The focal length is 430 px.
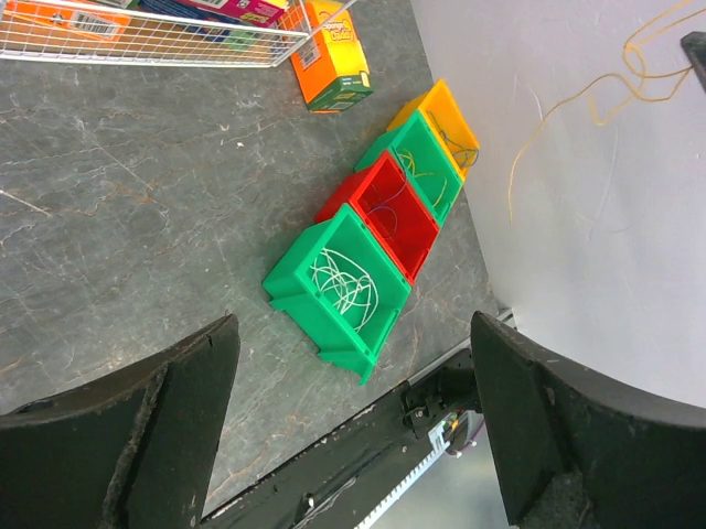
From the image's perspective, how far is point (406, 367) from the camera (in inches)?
24.82

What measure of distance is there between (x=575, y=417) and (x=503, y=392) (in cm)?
3.7

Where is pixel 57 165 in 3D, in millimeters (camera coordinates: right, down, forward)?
(-252, -83, 358)

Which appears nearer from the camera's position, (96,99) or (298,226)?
(96,99)

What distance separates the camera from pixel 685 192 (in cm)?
67.3

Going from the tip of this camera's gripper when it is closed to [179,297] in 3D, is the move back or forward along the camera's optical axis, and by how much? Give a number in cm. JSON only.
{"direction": "forward", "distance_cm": 26.2}

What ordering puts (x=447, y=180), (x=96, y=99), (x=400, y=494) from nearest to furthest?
(x=96, y=99) → (x=400, y=494) → (x=447, y=180)

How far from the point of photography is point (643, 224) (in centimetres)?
71.8

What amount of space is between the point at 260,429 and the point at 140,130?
1.052 feet

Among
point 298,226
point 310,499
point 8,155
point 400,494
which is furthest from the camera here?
point 400,494

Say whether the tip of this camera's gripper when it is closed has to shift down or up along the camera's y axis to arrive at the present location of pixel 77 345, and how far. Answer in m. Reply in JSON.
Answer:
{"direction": "down", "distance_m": 0.045}

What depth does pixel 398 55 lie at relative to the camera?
784 millimetres

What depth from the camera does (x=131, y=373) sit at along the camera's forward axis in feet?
0.302

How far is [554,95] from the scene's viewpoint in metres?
0.765

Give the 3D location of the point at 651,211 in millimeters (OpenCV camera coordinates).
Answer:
(481, -90, 707)

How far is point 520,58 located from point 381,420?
0.680 metres

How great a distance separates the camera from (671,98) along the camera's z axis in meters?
0.661

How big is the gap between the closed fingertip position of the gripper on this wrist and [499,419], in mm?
56

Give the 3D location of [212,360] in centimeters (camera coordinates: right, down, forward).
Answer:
(-4.1, 2.6, 11.9)

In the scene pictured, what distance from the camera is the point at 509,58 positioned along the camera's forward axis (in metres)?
0.803

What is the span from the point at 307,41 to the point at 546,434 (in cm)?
57.1

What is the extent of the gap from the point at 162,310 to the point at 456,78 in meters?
0.740

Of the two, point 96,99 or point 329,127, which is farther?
point 329,127

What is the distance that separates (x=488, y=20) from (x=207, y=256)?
71.1cm

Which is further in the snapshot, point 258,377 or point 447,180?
point 447,180

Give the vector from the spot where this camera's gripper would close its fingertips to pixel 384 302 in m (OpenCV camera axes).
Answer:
(0.035, 0.029, 0.422)

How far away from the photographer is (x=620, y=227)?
0.740 metres
